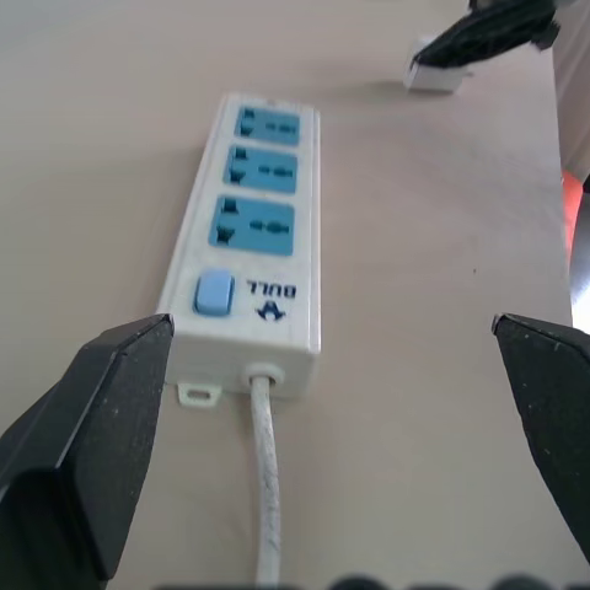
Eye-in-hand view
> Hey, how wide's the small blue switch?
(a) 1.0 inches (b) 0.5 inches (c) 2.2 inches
b
